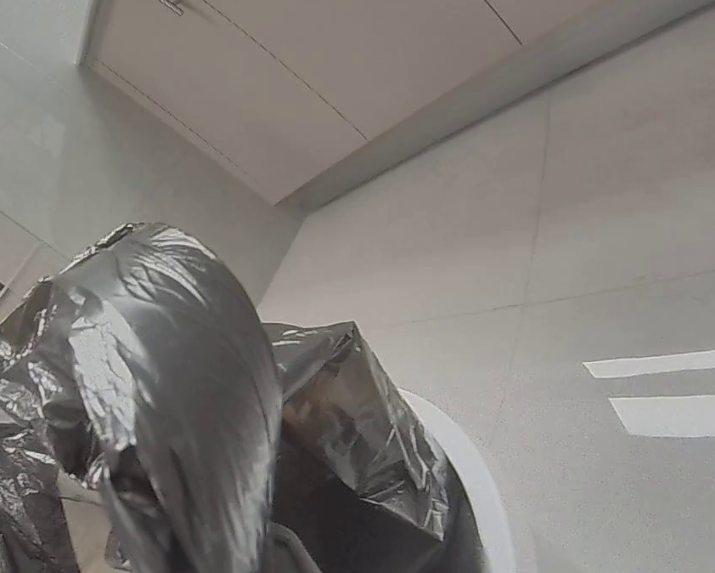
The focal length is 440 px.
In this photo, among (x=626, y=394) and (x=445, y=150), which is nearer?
(x=626, y=394)

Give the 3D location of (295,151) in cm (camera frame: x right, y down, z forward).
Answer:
(-14.1, -32.3, 103.0)

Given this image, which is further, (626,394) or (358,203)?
(358,203)

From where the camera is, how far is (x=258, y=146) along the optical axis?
41.37 inches

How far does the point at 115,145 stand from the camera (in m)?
0.96

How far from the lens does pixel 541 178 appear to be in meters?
0.63

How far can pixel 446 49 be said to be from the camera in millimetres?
709

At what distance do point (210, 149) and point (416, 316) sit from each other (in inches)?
30.46

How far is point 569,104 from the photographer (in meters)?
0.68

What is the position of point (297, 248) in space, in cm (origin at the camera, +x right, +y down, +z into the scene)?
(-16.2, -10.5, 121.0)

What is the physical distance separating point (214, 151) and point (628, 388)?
106.6 centimetres

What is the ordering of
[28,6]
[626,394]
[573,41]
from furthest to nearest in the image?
[28,6]
[573,41]
[626,394]

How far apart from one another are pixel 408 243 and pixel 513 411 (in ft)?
1.36

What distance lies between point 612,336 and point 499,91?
551mm

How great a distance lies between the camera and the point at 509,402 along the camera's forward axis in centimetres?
44.1

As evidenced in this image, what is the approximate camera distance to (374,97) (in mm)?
836

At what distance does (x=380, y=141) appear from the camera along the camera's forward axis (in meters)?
0.97

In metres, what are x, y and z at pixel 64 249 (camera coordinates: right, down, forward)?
(-0.654, -0.090, 0.847)

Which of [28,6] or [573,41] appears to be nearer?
[573,41]

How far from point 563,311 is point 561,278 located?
47 millimetres

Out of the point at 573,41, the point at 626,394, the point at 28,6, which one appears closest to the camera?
the point at 626,394

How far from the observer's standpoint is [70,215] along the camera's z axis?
0.86 meters

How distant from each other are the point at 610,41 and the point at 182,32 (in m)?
0.80
